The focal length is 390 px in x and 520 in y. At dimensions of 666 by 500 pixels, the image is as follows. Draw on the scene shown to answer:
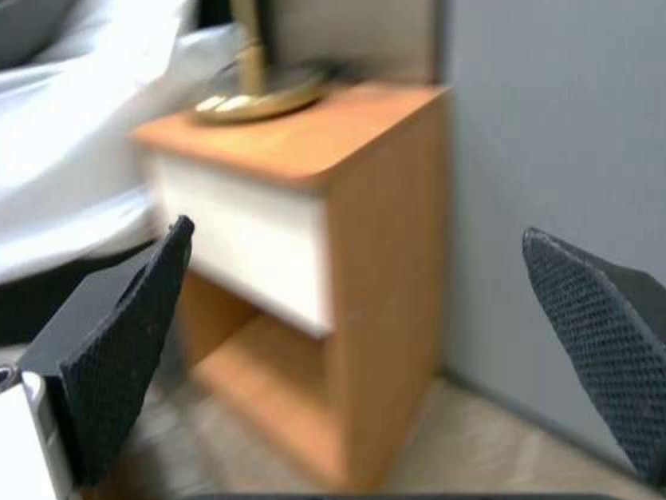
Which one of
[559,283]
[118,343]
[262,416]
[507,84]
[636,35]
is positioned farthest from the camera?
[262,416]

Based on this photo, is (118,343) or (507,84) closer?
(118,343)

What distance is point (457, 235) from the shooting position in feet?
2.177

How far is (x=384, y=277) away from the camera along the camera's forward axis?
50.9cm

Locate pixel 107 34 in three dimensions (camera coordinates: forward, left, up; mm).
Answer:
(638, 377, 269)

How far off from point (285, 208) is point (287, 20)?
46.4 centimetres

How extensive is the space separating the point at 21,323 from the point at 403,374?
584 millimetres

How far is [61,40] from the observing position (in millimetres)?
654

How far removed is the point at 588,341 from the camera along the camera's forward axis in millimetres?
95

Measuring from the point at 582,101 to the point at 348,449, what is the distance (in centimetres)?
44.6

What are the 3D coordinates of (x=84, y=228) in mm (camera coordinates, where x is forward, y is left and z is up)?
(586, 378, 24)

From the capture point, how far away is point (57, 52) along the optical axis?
25.63 inches

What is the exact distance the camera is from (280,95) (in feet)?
1.783

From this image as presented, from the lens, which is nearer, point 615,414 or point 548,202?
point 615,414

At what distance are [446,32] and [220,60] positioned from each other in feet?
1.352

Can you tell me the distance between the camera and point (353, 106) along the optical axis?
56.9 cm

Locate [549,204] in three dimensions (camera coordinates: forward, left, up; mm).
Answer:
(552, -307, 48)

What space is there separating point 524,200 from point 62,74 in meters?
0.682

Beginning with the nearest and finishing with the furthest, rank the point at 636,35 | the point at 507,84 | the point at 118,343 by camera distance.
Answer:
1. the point at 118,343
2. the point at 636,35
3. the point at 507,84

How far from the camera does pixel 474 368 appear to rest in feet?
2.395

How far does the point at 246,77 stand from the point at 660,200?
56.6cm

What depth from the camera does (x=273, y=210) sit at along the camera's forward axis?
0.444m

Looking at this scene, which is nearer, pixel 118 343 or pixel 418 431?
pixel 118 343
